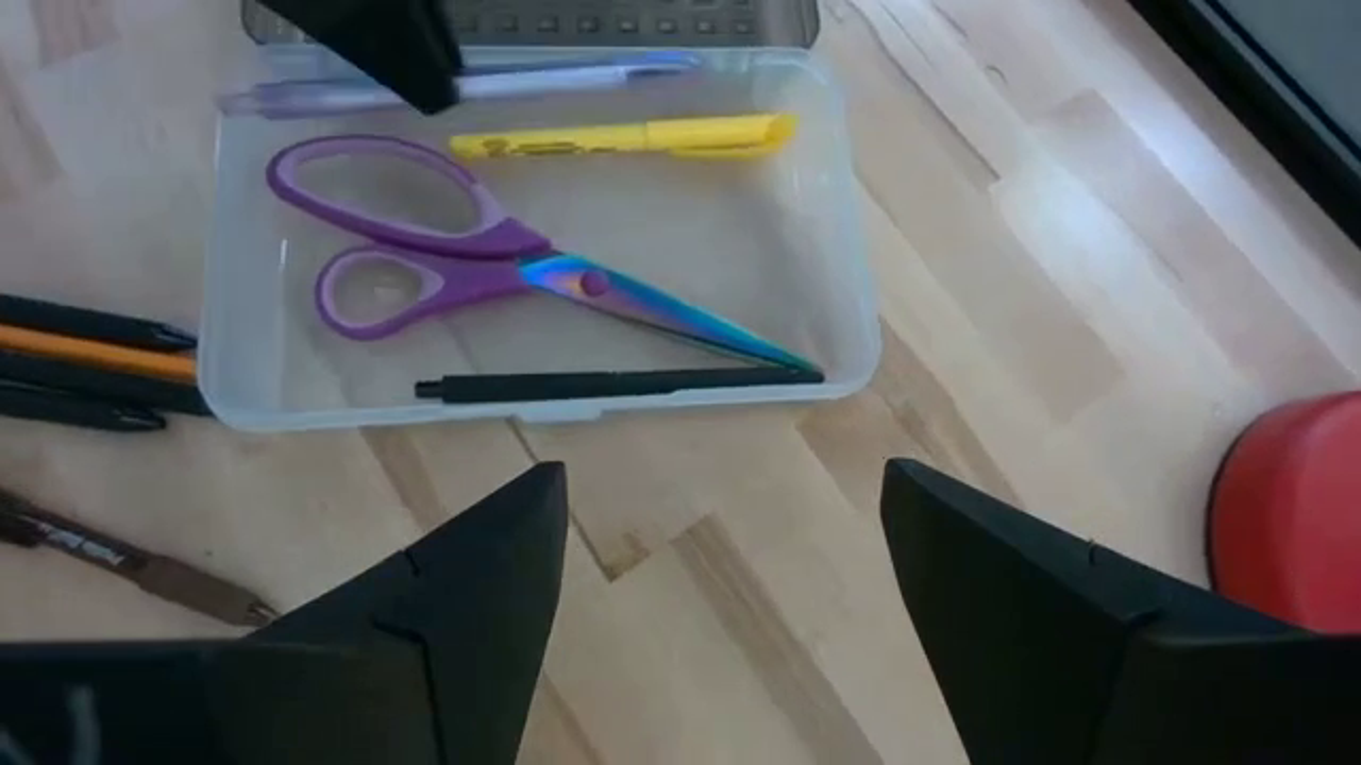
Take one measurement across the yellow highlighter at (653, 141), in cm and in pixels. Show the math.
True span ~ 13.3 cm
Opposite edges: (454, 153), (796, 133)
Span in pixels = sqrt((796 - 454)**2 + (153 - 133)**2) = 343 px
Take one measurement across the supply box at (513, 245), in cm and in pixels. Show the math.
True span ~ 21.4 cm
Opposite edges: (207, 271), (860, 217)
Span in pixels = sqrt((860 - 207)**2 + (271 - 217)**2) = 655 px
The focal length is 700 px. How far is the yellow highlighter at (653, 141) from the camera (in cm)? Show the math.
Depth = focal length * true span / span in pixels = 700 * 13.3 / 343 = 27.1 cm
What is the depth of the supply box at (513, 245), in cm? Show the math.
Depth = focal length * true span / span in pixels = 700 * 21.4 / 655 = 22.9 cm
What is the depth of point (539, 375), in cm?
24.5
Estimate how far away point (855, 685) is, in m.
0.24
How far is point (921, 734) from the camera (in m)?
0.23
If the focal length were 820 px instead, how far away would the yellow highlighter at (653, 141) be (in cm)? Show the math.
Depth = focal length * true span / span in pixels = 820 * 13.3 / 343 = 31.8 cm
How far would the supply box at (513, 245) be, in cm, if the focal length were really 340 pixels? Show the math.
Depth = focal length * true span / span in pixels = 340 * 21.4 / 655 = 11.1 cm
